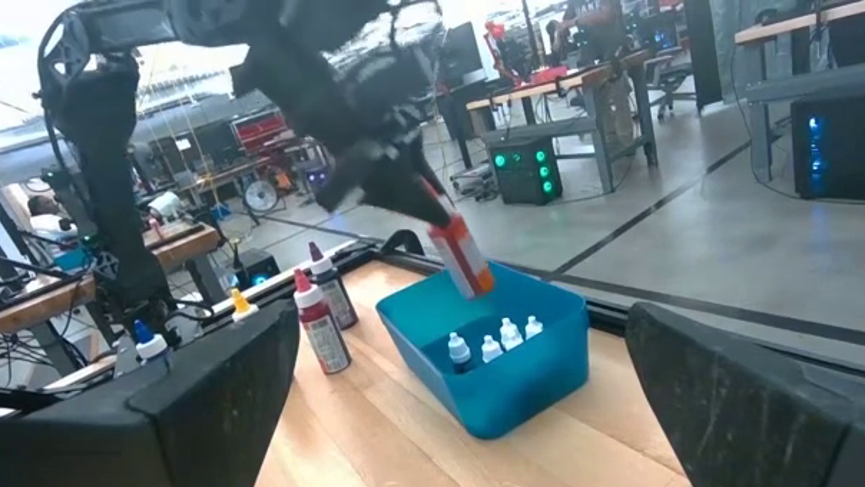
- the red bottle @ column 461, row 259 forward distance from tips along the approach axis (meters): 0.294
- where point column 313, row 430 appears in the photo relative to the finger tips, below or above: below
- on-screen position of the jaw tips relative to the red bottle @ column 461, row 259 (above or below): below
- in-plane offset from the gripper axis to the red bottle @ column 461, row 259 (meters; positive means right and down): [0.026, 0.091]
